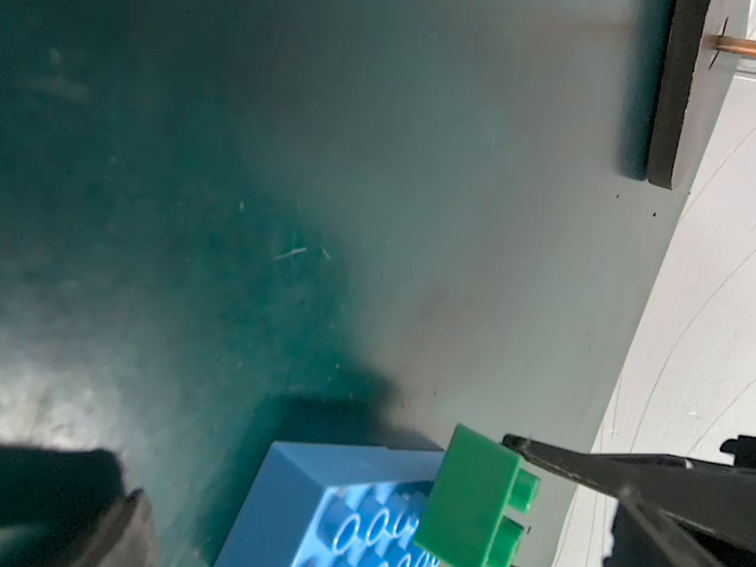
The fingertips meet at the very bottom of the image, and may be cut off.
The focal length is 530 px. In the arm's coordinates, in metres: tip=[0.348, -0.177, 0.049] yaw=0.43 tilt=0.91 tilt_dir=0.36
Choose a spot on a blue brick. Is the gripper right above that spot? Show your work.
Blue brick: pixel (320, 548)
Where the gripper would land: (248, 431)
Offset right in the image ≈ 0.002 m
Offset up in the image ≈ -0.027 m
Image right, in the arm's axes = (cos(yaw), sin(yaw)) = (cos(0.43), sin(0.43)) = (0.909, 0.417)
Image up, in the arm's axes = (-sin(yaw), cos(yaw)) = (-0.417, 0.909)
Move = offset right * image right + offset up * image up = 0.002 * (0.909, 0.417) + (-0.027) * (-0.417, 0.909) = (0.013, -0.024) m
Goal = tip + move = (0.348, -0.177) + (0.013, -0.024) = (0.361, -0.201) m
Length of the move = sqrt(0.013^2 + (-0.024)^2) = 0.027 m
Lined up (within 0.02 m)? 0.027 >= 0.02, so no
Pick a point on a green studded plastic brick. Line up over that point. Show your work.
Green studded plastic brick: pixel (466, 532)
Where the gripper would land: (248, 431)
Offset right in the image ≈ 0.034 m
Offset up in the image ≈ -0.041 m
Image right, in the arm's axes = (cos(yaw), sin(yaw)) = (cos(0.43), sin(0.43)) = (0.909, 0.417)
Image up, in the arm's axes = (-sin(yaw), cos(yaw)) = (-0.417, 0.909)
Move = offset right * image right + offset up * image up = 0.034 * (0.909, 0.417) + (-0.041) * (-0.417, 0.909) = (0.048, -0.023) m
Goal = tip + move = (0.348, -0.177) + (0.048, -0.023) = (0.396, -0.200) m
Length of the move = sqrt(0.048^2 + (-0.023)^2) = 0.053 m
Already lined up (within 0.02 m)? 0.053 >= 0.02, so no
